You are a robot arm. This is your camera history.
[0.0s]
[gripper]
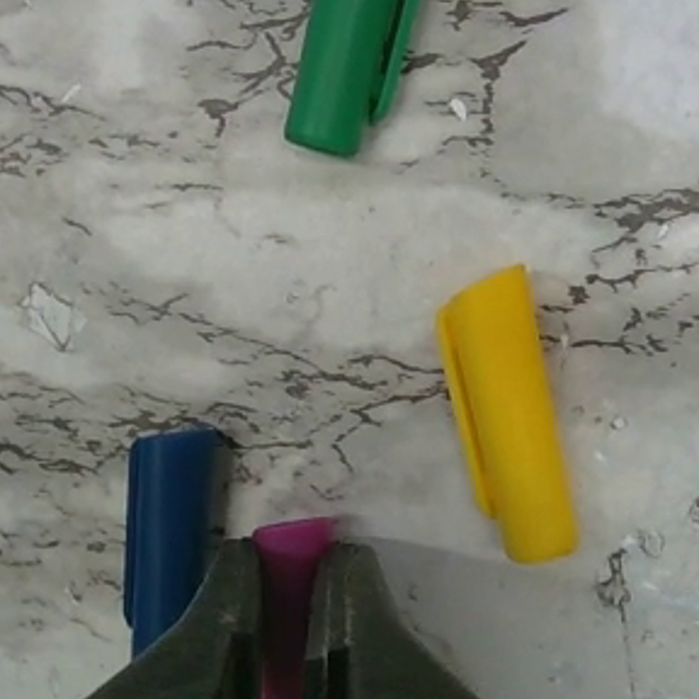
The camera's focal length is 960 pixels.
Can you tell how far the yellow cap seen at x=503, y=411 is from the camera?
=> 13.4 cm.
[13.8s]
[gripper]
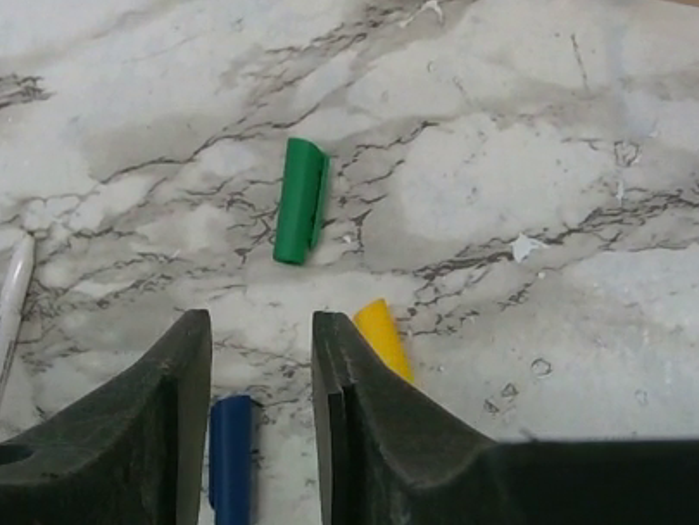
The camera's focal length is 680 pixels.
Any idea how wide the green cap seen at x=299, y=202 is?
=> 1.6 cm.
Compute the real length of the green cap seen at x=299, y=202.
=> 4.1 cm.
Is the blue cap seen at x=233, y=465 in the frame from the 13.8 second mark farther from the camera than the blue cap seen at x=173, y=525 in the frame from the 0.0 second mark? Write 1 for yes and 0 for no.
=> 1
